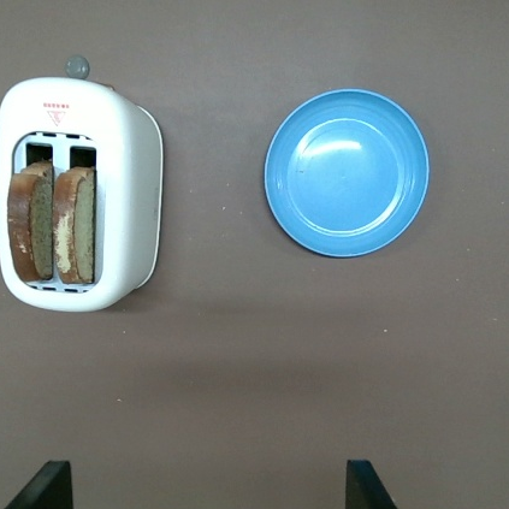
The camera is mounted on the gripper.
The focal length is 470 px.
The blue plate: how wide?
19.9 cm
Which is closer to the camera if you compare the white toaster and the blue plate?
The white toaster
Measure the white toaster at pixel (128, 181) to the blue plate at pixel (345, 173), straight line.
27.6 cm
